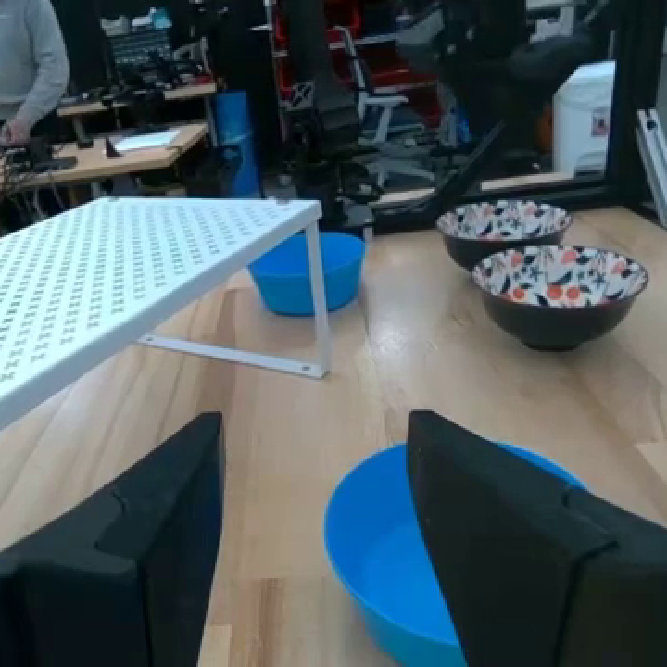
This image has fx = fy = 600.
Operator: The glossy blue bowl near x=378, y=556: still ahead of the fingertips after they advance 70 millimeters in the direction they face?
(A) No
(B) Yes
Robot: (B)
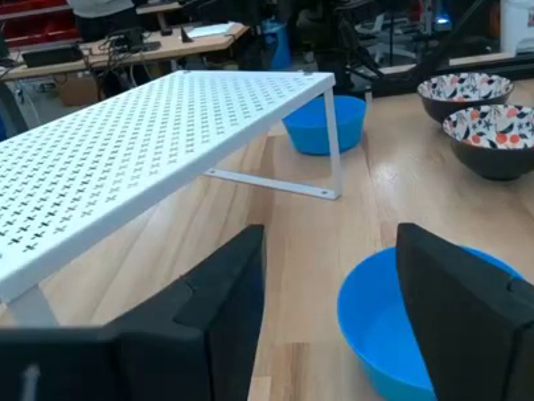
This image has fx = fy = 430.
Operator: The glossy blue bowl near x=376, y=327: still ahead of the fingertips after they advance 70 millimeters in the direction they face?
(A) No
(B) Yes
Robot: (B)
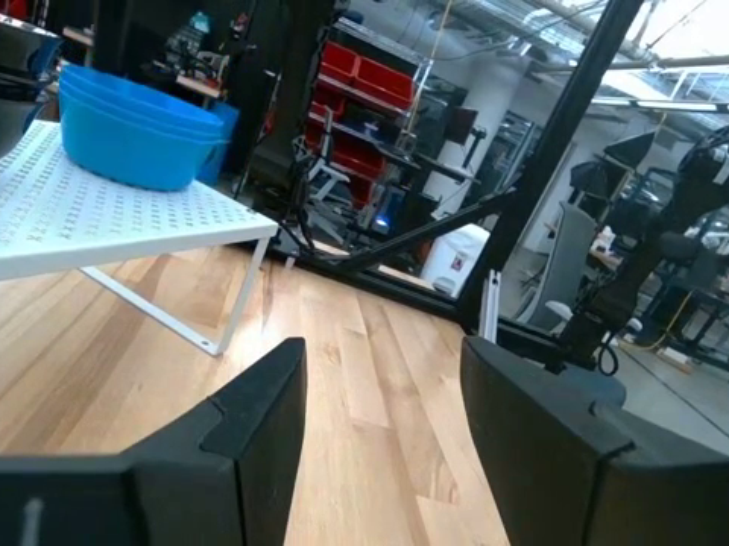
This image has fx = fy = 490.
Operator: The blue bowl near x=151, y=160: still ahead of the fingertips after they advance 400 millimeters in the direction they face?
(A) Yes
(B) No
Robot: (B)
